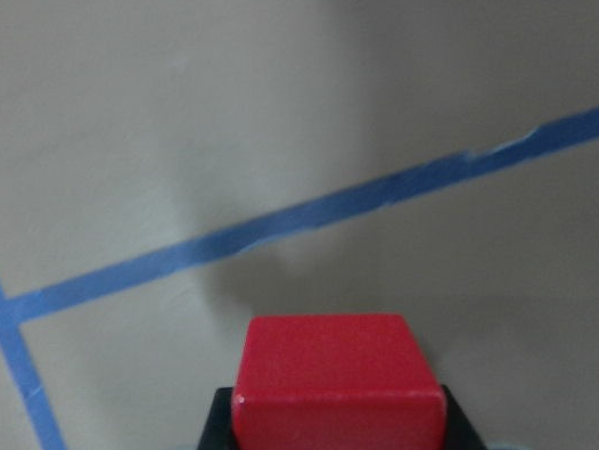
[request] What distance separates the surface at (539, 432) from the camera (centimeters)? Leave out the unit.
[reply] 19.4
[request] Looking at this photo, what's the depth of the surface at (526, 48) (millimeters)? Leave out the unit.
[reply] 171
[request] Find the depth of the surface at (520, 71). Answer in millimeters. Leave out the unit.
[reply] 172
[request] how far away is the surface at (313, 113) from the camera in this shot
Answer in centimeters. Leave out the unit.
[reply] 17.7
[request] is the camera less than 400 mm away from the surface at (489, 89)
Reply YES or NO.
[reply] YES.
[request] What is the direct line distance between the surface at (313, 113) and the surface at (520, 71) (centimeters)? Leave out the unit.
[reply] 6.8
